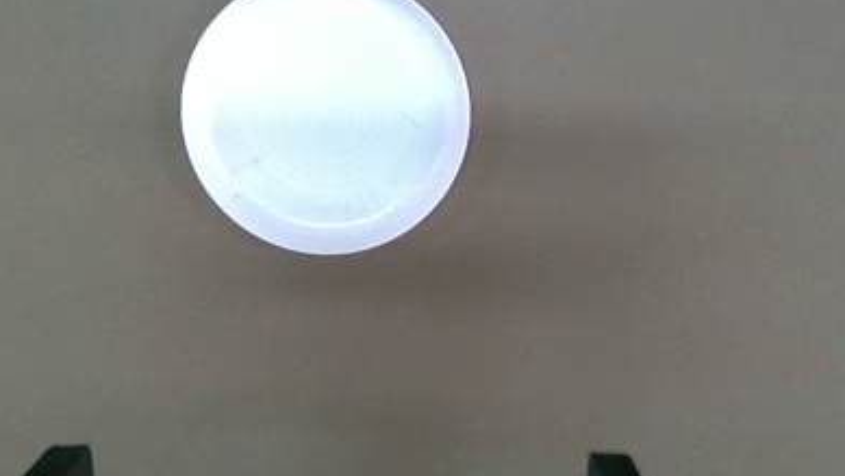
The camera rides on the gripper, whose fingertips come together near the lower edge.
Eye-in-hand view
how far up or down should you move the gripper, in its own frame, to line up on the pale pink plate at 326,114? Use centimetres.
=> 4.9cm up
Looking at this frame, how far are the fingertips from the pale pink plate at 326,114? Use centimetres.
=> 40.0cm
